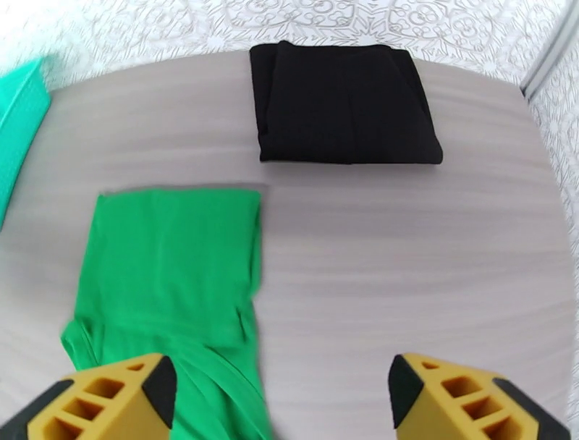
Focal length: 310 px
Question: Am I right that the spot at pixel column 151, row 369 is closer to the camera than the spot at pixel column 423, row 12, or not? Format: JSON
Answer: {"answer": true}

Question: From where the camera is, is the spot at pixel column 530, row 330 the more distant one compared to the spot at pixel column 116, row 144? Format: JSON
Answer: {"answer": false}

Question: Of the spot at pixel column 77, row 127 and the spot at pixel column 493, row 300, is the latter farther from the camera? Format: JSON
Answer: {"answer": false}

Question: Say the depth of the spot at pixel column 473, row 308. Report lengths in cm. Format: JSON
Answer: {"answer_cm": 27.0}

